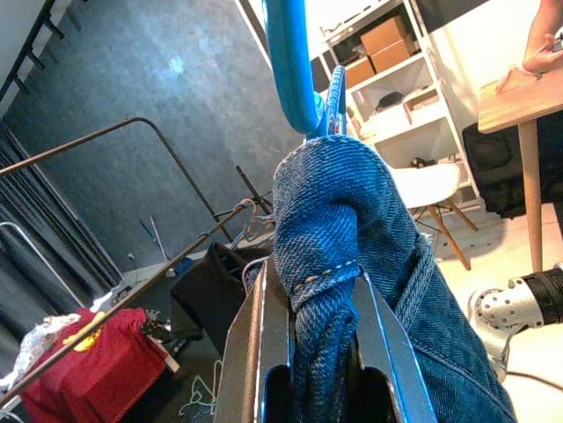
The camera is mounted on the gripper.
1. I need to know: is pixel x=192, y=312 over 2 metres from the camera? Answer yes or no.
No.
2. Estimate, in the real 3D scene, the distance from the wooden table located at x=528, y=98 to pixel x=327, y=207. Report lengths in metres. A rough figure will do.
Around 1.26 metres, point to point.
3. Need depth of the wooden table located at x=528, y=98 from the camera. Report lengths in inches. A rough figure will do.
Estimated at 42 inches.
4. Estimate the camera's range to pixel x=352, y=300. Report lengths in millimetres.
The depth is 75 millimetres.
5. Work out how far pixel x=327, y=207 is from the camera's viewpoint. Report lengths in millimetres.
Pixel x=327, y=207 sits about 82 millimetres away.
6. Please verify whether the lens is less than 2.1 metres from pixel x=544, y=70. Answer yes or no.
Yes.
